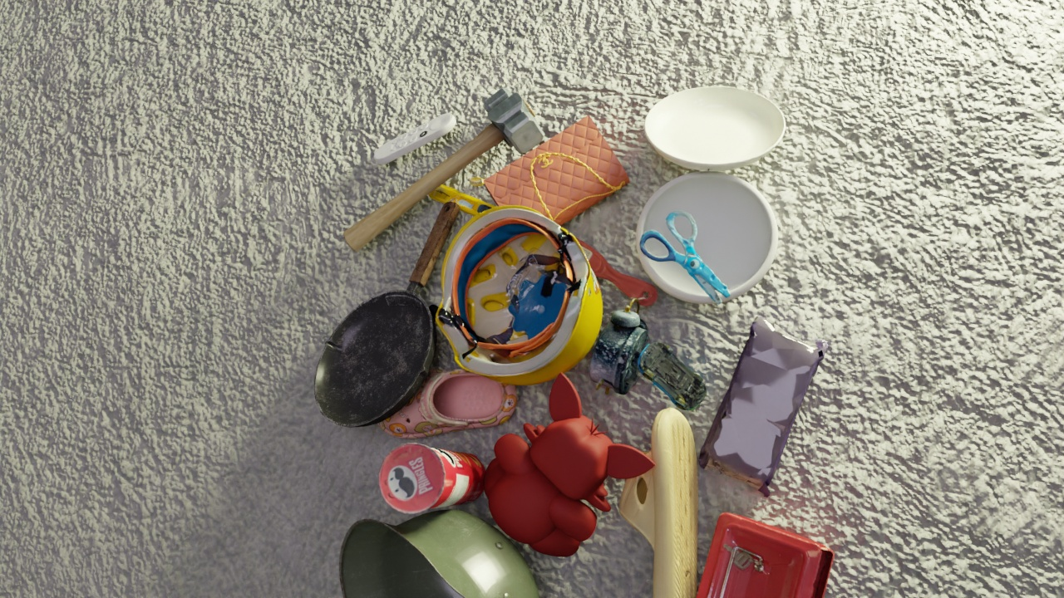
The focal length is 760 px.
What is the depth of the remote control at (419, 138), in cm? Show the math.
Opposite edges: (372, 160), (455, 118)
Actual size across the view ≈ 13.9 cm
Apparent size = √((455 - 372)² + (160 - 118)²) = 93 px
Distance from the camera = focal length × actual size / apparent size = 760 × 13.9 / 93 = 113.6 cm
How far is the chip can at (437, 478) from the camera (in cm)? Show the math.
Opposite edges: (378, 478), (483, 478)
Actual size across the view ≈ 12.4 cm
Apparent size = 483 - 378 = 105 px
Distance from the camera = focal length × actual size / apparent size = 760 × 12.4 / 105 = 89.8 cm
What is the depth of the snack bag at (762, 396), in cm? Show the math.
Opposite edges: (789, 337), (733, 476)
Actual size across the view ≈ 18.5 cm
Apparent size = √((789 - 733)² + (476 - 337)²) = 150 px
Distance from the camera = focal length × actual size / apparent size = 760 × 18.5 / 150 = 93.7 cm
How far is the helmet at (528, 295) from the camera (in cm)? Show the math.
Opposite edges: (518, 206), (518, 385)
Actual size across the view ≈ 23.2 cm
Apparent size = 385 - 206 = 179 px
Distance from the camera = focal length × actual size / apparent size = 760 × 23.2 / 179 = 98.5 cm
